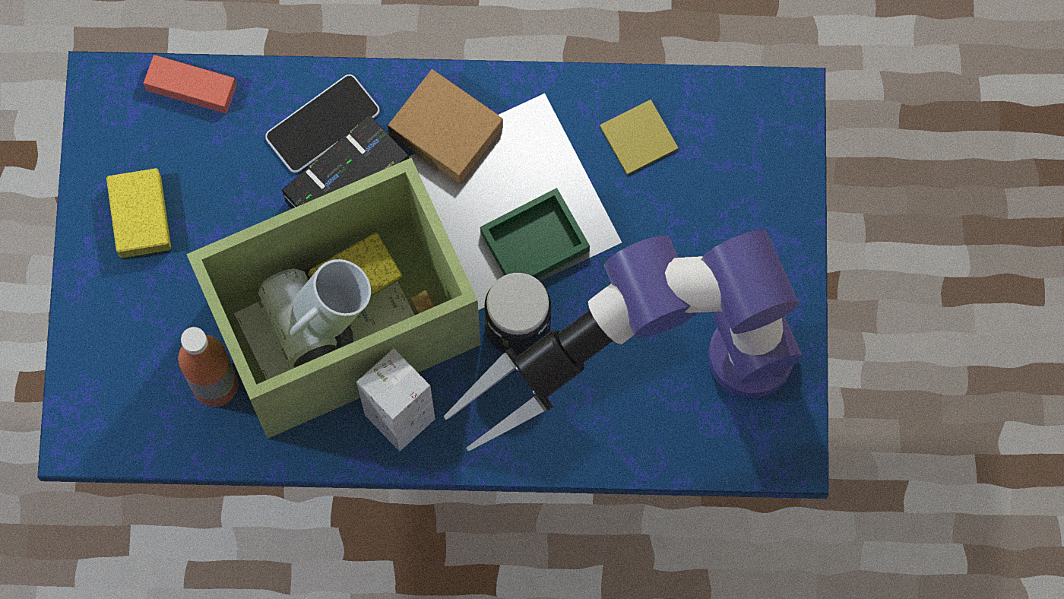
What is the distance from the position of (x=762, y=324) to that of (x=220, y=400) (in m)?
0.751

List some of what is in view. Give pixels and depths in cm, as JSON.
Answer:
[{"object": "sponge", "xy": [138, 213], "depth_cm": 344.2}, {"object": "tray", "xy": [536, 236], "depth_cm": 347.1}]

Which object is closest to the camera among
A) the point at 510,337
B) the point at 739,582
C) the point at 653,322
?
the point at 653,322

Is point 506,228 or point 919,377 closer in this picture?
point 506,228

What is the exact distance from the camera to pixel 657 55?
14.866ft

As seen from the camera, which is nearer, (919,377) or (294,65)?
(294,65)

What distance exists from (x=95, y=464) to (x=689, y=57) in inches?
60.63

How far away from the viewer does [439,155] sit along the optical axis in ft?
11.367

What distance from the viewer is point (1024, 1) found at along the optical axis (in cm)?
456.0

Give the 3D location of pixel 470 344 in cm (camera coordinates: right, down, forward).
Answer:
(-8.0, 5.8, 340.9)

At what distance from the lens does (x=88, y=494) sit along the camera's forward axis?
432.6 cm

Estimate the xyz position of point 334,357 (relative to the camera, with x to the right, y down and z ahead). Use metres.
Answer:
(-0.239, 0.070, 3.203)

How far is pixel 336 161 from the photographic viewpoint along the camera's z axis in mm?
3444

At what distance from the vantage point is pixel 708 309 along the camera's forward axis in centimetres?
303.9

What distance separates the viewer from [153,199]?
344.7 cm

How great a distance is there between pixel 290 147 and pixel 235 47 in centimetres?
107.7

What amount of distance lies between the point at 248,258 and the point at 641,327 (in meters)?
0.559

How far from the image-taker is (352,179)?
3438mm
